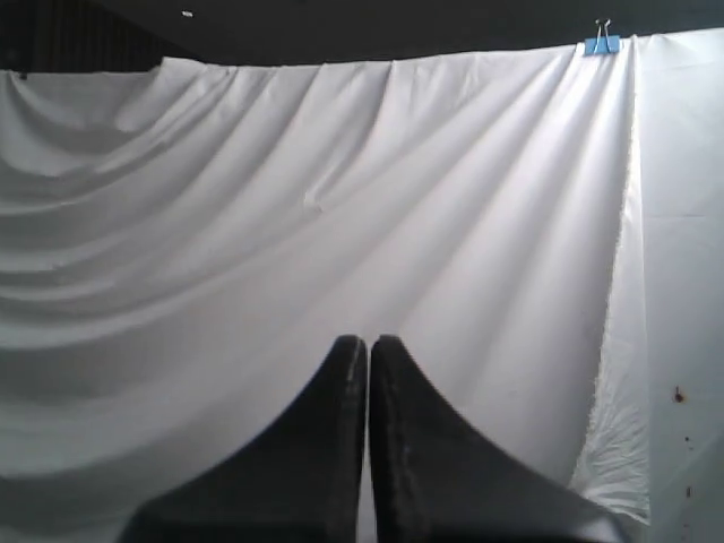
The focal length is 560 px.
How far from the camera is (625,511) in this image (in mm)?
795

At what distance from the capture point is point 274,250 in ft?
3.338

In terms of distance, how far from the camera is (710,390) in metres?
0.798

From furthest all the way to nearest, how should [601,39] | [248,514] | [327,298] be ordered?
[327,298] → [601,39] → [248,514]

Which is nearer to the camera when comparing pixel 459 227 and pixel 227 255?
pixel 459 227

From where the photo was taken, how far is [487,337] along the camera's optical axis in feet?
2.901

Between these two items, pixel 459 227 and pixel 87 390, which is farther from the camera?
pixel 87 390

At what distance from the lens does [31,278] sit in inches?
46.88

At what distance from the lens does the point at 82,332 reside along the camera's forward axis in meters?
1.145

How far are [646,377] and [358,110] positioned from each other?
62.2 centimetres

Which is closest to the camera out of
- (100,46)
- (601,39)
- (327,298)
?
(601,39)

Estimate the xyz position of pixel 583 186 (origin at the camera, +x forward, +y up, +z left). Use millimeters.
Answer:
(836, 93, -331)

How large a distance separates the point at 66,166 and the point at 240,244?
1.441 ft

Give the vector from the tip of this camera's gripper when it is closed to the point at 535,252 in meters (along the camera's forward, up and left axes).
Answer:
(0.741, 0.027, -0.267)

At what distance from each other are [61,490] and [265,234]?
69.0 cm

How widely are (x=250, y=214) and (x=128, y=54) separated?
3.280 meters

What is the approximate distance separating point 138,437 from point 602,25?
1.096 m

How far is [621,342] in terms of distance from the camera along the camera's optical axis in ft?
2.653

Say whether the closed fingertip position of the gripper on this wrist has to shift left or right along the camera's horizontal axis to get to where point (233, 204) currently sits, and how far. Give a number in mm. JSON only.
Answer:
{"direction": "left", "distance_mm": 239}

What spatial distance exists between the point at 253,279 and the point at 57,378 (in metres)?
0.493

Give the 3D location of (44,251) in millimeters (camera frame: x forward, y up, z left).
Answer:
(1194, -7, 671)

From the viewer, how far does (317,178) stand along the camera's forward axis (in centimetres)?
100.5

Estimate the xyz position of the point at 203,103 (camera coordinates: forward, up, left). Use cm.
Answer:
(107.8, 27.8, 30.4)

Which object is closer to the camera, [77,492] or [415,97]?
[415,97]

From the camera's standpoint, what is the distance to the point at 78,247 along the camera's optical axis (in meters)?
1.166

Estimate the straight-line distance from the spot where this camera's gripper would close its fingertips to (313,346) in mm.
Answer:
886

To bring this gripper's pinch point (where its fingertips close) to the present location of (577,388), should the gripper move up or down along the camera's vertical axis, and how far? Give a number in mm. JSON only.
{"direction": "down", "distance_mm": 173}
